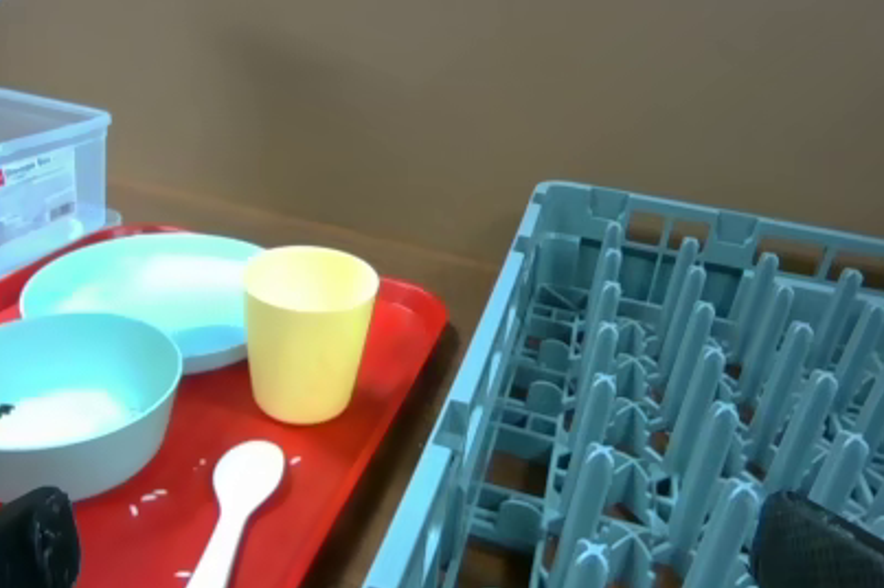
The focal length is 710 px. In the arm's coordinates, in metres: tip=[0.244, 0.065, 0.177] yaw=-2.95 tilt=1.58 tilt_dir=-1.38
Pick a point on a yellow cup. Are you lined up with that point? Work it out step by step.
Yellow cup: at (308, 284)
Where the gripper would land if it went straight down: below the picture
Gap right in the picture ≈ -0.051 m
Gap up in the picture ≈ 0.301 m
Picture right, in the arm's axes = (cos(yaw), sin(yaw)) = (cos(-2.95), sin(-2.95)) = (-0.982, -0.190)
Picture up, in the arm's axes = (-sin(yaw), cos(yaw)) = (0.190, -0.982)
Move = gap right * picture right + gap up * picture up = -0.051 * (-0.982, -0.190) + 0.301 * (0.190, -0.982) = (0.107, -0.286) m
New position = tip + move = (0.244, 0.065) + (0.107, -0.286) = (0.351, -0.221) m
Distance to move = sqrt(0.107^2 + (-0.286)^2) = 0.305 m
Lined up (within 0.02 m)? 0.305 >= 0.02, so no
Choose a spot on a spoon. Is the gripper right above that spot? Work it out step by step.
Spoon: at (251, 466)
Where the gripper would land if it went straight down: below the picture
Gap right in the picture ≈ -0.065 m
Gap up in the picture ≈ 0.213 m
Picture right, in the arm's axes = (cos(yaw), sin(yaw)) = (cos(-2.95), sin(-2.95)) = (-0.982, -0.190)
Picture up, in the arm's axes = (-sin(yaw), cos(yaw)) = (0.190, -0.982)
Move = gap right * picture right + gap up * picture up = -0.065 * (-0.982, -0.190) + 0.213 * (0.190, -0.982) = (0.104, -0.197) m
New position = tip + move = (0.244, 0.065) + (0.104, -0.197) = (0.348, -0.132) m
Distance to move = sqrt(0.104^2 + (-0.197)^2) = 0.223 m
Lined up (within 0.02 m)? 0.223 >= 0.02, so no
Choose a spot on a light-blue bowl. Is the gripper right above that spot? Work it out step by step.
Light-blue bowl: at (55, 354)
Where the gripper would land if it went straight down: below the picture
Gap right in the picture ≈ -0.183 m
Gap up in the picture ≈ 0.262 m
Picture right, in the arm's axes = (cos(yaw), sin(yaw)) = (cos(-2.95), sin(-2.95)) = (-0.982, -0.190)
Picture up, in the arm's axes = (-sin(yaw), cos(yaw)) = (0.190, -0.982)
Move = gap right * picture right + gap up * picture up = -0.183 * (-0.982, -0.190) + 0.262 * (0.190, -0.982) = (0.229, -0.223) m
New position = tip + move = (0.244, 0.065) + (0.229, -0.223) = (0.473, -0.158) m
Distance to move = sqrt(0.229^2 + (-0.223)^2) = 0.320 m
Lined up (within 0.02 m)? 0.320 >= 0.02, so no
